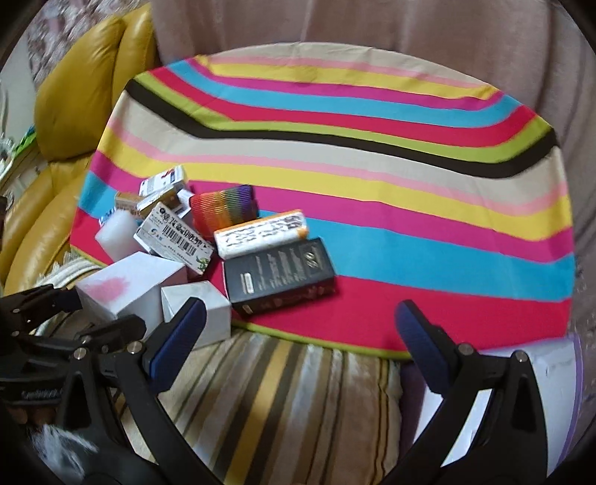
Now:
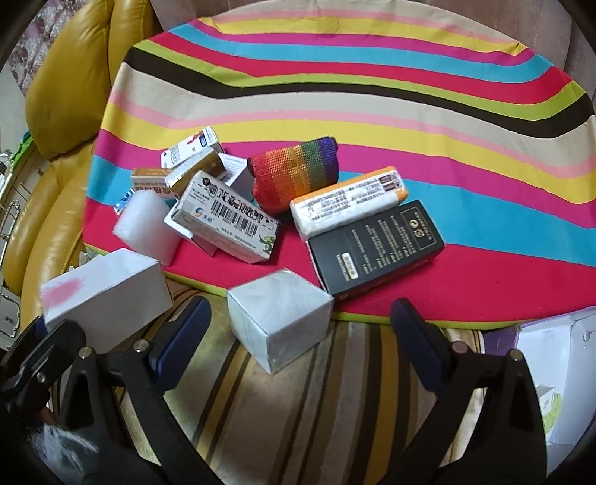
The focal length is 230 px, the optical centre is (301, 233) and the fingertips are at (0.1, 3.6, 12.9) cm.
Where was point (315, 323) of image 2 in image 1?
[216, 321]
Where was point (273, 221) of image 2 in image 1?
[210, 247]
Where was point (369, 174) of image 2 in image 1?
[278, 214]
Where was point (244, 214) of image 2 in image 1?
[187, 238]
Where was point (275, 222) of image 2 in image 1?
[211, 248]
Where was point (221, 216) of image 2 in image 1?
[169, 237]
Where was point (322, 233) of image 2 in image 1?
[234, 257]
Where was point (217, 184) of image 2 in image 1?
[170, 213]
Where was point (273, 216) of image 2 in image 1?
[210, 243]
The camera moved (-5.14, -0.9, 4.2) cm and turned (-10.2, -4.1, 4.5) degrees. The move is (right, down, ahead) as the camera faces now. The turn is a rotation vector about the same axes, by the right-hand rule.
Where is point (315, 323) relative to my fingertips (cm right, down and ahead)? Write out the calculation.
In image 1: (216, 321)
Lens distortion: too large to triangulate
Estimated depth ≈ 11.2 cm
Right of the camera ≈ 0.7 cm
Down from the camera ≈ 4.7 cm
Offset = (right, down, depth) − fingertips = (0.7, 4.7, 11.2) − (0.1, 3.6, 12.9) = (0.6, 1.1, -1.7) cm
Between the fingers? yes
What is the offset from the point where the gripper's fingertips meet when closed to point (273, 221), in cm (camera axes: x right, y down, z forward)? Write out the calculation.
In image 1: (210, 247)
Lens distortion: too large to triangulate
Estimated depth ≈ 16.9 cm
Right of the camera = (x − centre x) × depth / focal length = (273 − 301) × 16.9 / 230 = -2.1 cm
Down from the camera = (y − centre y) × depth / focal length = (221 − 233) × 16.9 / 230 = -0.9 cm
Offset = (right, down, depth) − fingertips = (-2.1, -0.9, 16.9) − (0.1, 3.6, 12.9) = (-2.2, -4.5, 4.0) cm
Between the fingers? no
